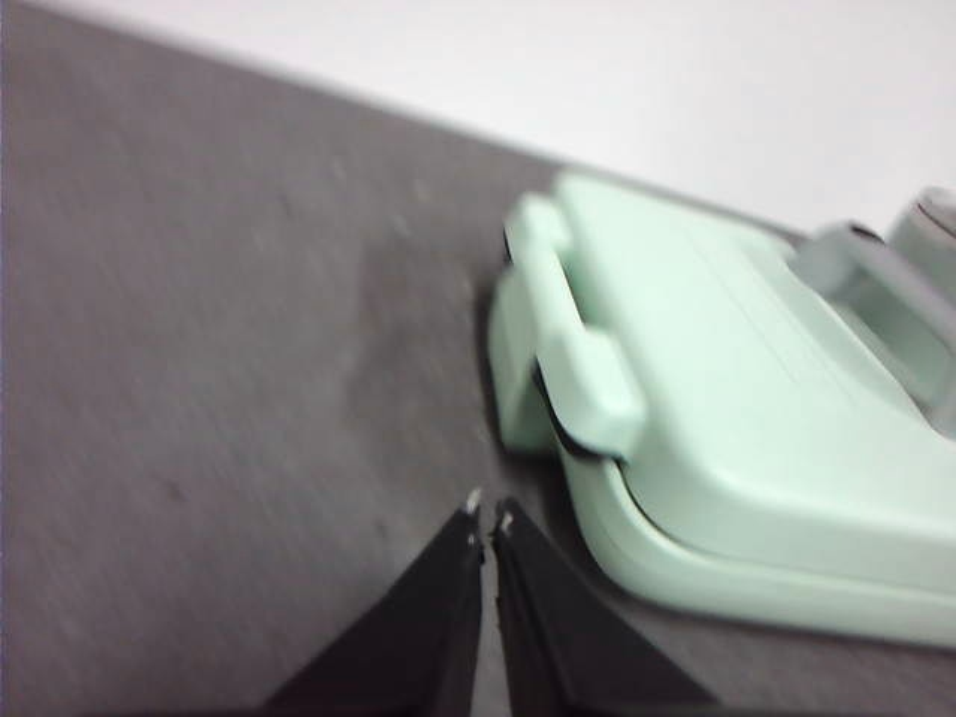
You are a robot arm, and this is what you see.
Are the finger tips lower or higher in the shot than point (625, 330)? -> Lower
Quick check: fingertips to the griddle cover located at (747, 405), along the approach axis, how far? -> About 11.9 cm
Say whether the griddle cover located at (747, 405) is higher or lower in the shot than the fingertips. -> Higher
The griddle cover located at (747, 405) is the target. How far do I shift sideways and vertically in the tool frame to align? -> 9.2 cm to the right, then 3.1 cm down
